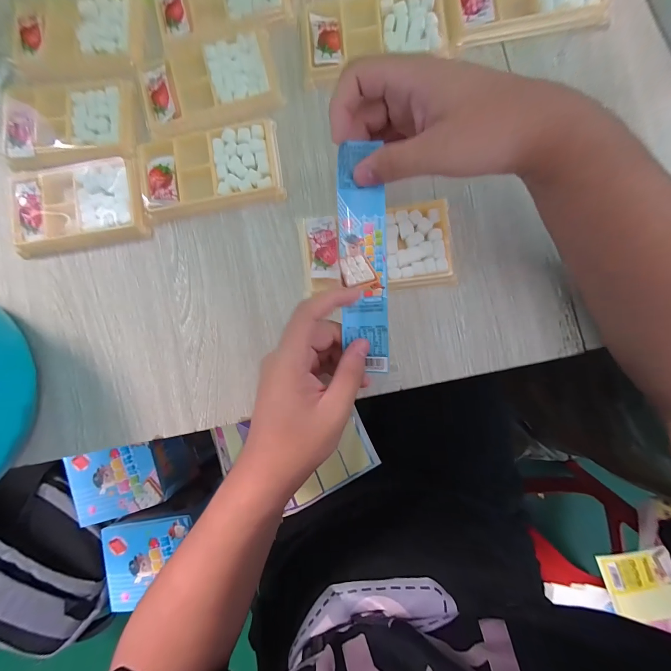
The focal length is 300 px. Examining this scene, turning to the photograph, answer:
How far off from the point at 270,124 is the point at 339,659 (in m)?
0.461

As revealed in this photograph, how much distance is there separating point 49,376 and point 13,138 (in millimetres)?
243

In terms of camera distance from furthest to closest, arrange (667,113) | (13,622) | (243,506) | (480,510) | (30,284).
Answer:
1. (13,622)
2. (480,510)
3. (30,284)
4. (667,113)
5. (243,506)

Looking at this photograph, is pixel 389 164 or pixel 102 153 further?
pixel 102 153

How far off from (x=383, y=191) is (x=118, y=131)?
28.4cm

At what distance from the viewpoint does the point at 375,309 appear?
22.6 cm

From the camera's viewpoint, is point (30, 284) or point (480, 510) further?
point (480, 510)

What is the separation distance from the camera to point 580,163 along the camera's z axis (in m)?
0.174

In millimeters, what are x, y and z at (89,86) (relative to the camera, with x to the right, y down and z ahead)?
(-248, -251, 300)

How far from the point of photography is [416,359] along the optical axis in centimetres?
27.1

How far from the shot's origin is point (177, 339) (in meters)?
0.293

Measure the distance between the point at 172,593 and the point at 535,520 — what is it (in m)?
1.068

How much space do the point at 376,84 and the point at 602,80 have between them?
25.1cm

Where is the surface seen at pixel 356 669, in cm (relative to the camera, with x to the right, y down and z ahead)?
(1.5, 24.7, 22.0)

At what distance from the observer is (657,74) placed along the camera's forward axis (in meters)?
0.266

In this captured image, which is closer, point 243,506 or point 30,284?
point 243,506

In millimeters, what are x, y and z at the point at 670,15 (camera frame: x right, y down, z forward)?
(293, -280, 260)

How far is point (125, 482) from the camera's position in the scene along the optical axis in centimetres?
54.8

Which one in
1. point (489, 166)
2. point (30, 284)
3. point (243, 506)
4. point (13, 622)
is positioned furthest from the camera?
point (13, 622)

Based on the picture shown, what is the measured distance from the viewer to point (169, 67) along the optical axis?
292 mm

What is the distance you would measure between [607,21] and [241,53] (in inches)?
13.39

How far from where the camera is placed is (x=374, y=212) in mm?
221

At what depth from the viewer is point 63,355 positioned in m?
0.303
